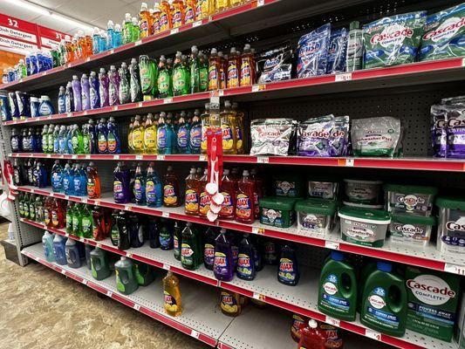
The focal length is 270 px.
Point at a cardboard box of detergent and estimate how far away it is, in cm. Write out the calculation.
Location: (432, 302)
Endpoints: (426, 270), (438, 338)
Size in pixels = sqrt((438 - 426)**2 + (338 - 270)**2) = 69 px
True size ~ 24.5 cm
Depth = focal length * true size / size in pixels = 270 * 24.5 / 69 = 95.9 cm
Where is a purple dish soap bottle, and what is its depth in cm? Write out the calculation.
Location: (223, 257)
Endpoints: (222, 229), (224, 280)
Size in pixels = sqrt((224 - 222)**2 + (280 - 229)**2) = 51 px
True size ~ 24.9 cm
Depth = focal length * true size / size in pixels = 270 * 24.9 / 51 = 131.8 cm
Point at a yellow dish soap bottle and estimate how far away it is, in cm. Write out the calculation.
Location: (229, 129)
Endpoints: (227, 100), (229, 153)
Size in pixels = sqrt((229 - 227)**2 + (153 - 100)**2) = 53 px
True size ~ 24.6 cm
Depth = focal length * true size / size in pixels = 270 * 24.6 / 53 = 125.3 cm
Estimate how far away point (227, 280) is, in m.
1.303
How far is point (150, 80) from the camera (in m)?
1.489
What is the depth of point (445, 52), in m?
0.845
